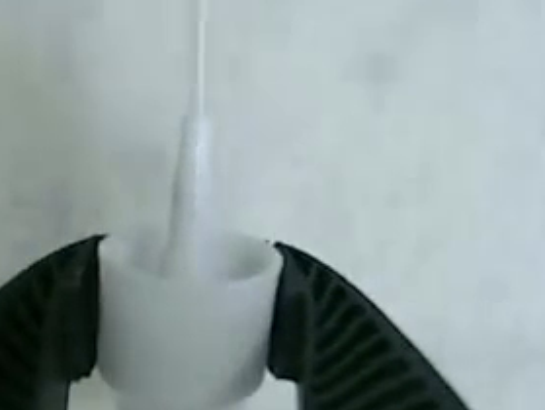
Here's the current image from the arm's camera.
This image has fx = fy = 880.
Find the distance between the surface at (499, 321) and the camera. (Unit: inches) That's 6.5 in.
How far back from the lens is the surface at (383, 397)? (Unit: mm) About 104 mm from the camera.
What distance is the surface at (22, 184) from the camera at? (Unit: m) It's 0.155 m away.
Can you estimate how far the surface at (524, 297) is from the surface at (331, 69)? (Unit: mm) roughly 55 mm
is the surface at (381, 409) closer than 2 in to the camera No
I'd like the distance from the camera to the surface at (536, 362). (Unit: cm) Somewhere near 16.7 cm.
